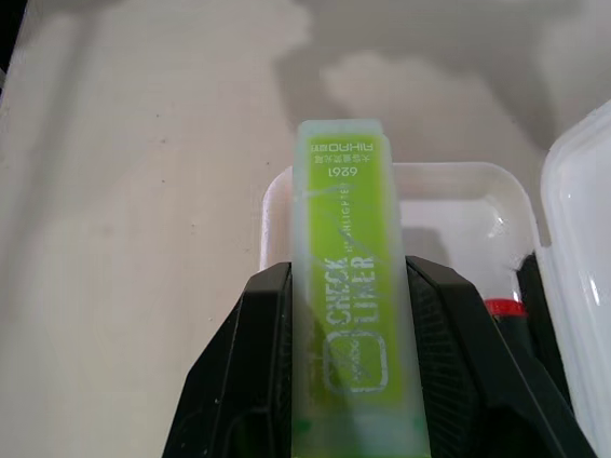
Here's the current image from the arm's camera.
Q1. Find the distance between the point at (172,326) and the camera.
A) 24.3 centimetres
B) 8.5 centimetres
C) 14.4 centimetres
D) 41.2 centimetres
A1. C

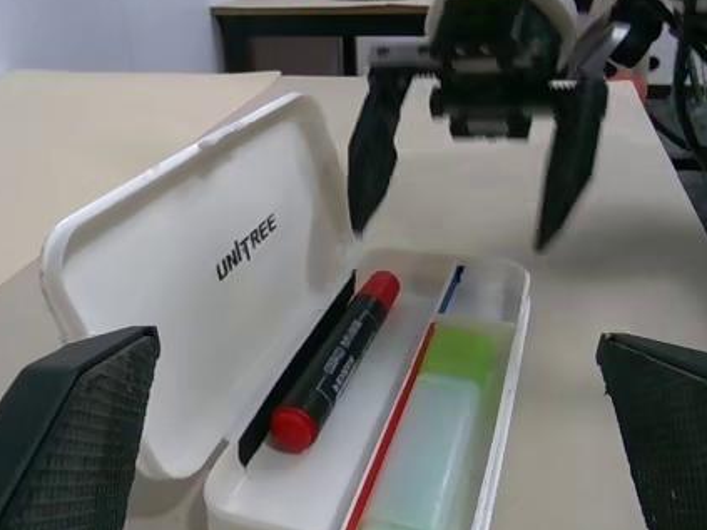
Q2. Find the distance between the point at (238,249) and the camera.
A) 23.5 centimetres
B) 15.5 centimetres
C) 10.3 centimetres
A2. A

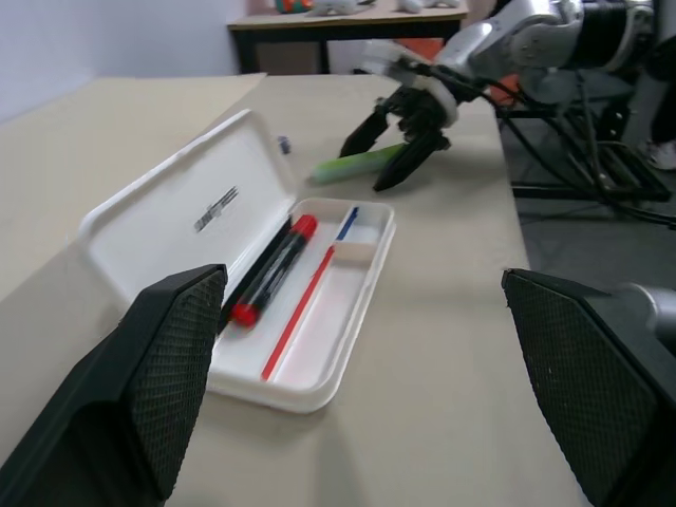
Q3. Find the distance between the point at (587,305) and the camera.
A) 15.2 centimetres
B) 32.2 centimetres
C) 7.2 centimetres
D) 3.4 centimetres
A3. C

